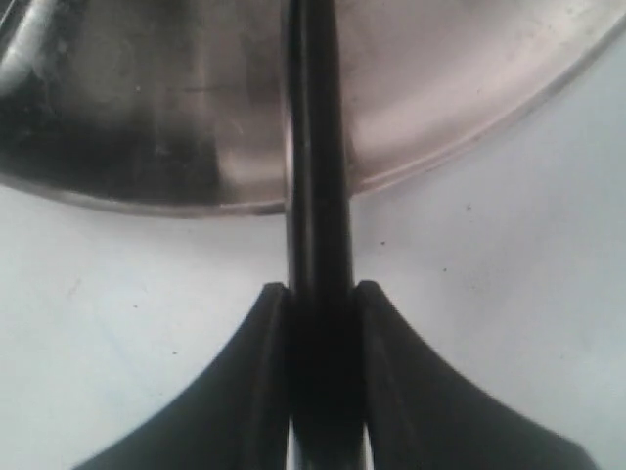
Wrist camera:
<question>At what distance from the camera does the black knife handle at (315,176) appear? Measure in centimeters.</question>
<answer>around 11.4 cm</answer>
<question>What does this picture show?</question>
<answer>A long, dark, glossy object is seen close up between two gripper fingers, with a shiny, curved-edged metallic item behind it on a pale speckled surface.</answer>
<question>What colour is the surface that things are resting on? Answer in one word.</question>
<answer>White</answer>
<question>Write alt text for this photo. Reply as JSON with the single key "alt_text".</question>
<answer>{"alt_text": "Close-up of a long black handle-like object between two dark gripper fingers, with a shiny rounded metallic item behind it on a pale surface"}</answer>
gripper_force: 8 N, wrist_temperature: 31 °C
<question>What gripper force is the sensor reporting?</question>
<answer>8 N</answer>
